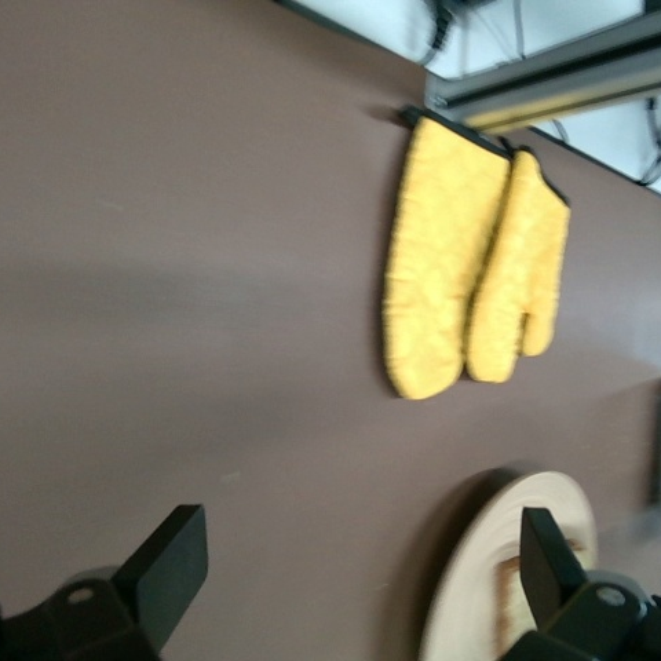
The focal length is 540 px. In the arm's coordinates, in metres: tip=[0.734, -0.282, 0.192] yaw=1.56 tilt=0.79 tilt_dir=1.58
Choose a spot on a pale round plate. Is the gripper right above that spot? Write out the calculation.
Pale round plate: pixel (462, 623)
Spot straight below the gripper: (136, 433)
Gap right in the image ~ 0.284 m
Gap up in the image ~ -0.241 m
Image right, in the arm's axes = (cos(yaw), sin(yaw)) = (cos(1.56), sin(1.56)) = (0.011, 1.000)
Image up, in the arm's axes = (-sin(yaw), cos(yaw)) = (-1.000, 0.011)
Move = gap right * image right + gap up * image up = 0.284 * (0.011, 1.000) + (-0.241) * (-1.000, 0.011) = (0.244, 0.281) m
Target = tip + move = (0.734, -0.282) + (0.244, 0.281) = (0.978, -0.001) m
Length of the move = sqrt(0.244**2 + 0.281**2) = 0.372 m
Lined up (within 0.02 m)? 0.372 >= 0.02, so no
